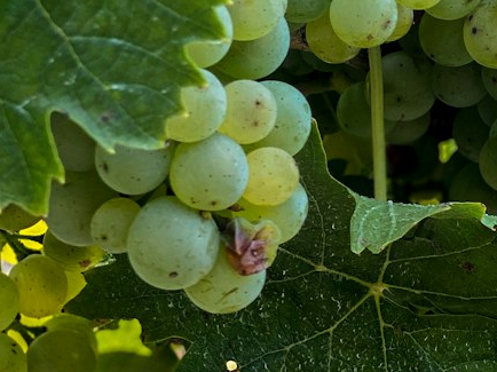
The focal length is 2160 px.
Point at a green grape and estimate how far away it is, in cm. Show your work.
Pixel: (171, 245)
Edges: (142, 210), (199, 278)
Span in the image = √((199 - 142)² + (278 - 210)²) = 89 px
Actual span ≈ 1.5 cm
Depth = focal length · actual span / span in the image = 2160 · 1.5 / 89 = 36.4 cm
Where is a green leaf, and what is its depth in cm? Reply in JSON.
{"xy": [363, 357], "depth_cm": 42.0}
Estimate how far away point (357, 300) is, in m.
0.419
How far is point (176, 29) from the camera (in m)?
0.363
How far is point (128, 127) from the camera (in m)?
0.358
